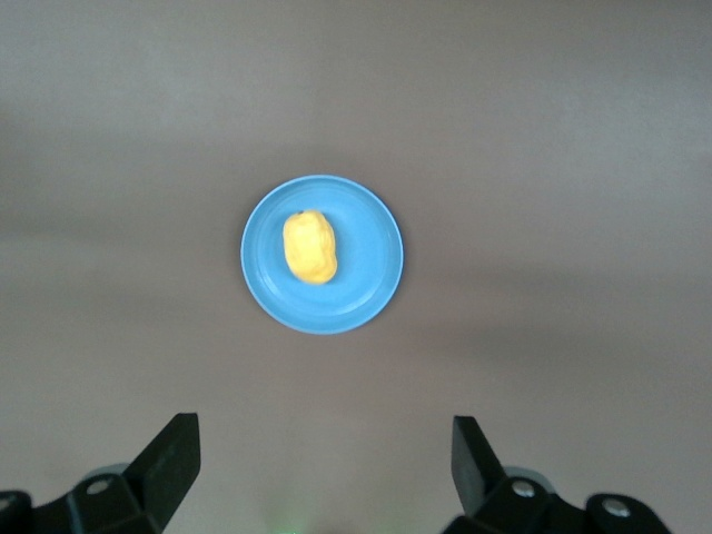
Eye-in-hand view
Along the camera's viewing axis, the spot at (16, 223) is 0.544 m out.
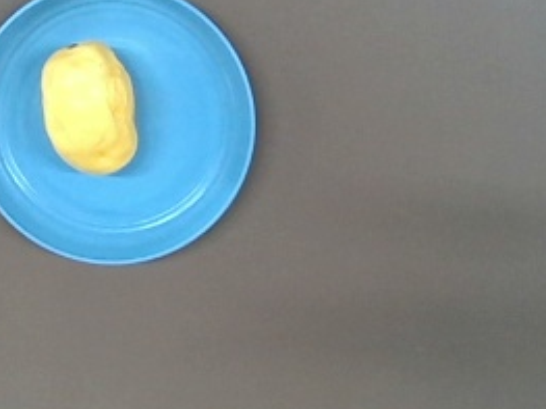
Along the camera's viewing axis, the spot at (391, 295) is 0.616 m out.
